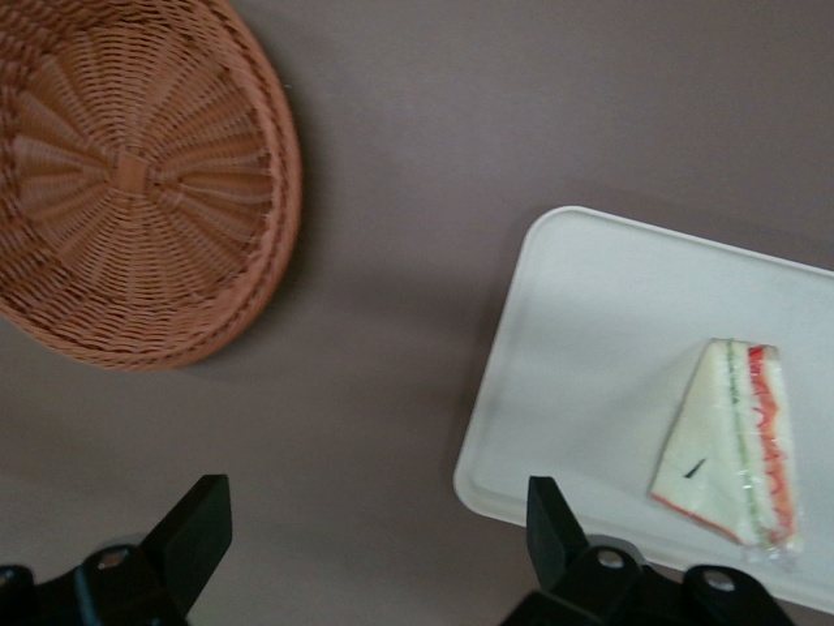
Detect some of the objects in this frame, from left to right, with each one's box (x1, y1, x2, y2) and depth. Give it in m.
- brown wicker basket: [0, 0, 301, 370], 0.391 m
- white tray: [455, 207, 834, 613], 0.387 m
- wrapped sandwich: [652, 340, 800, 554], 0.350 m

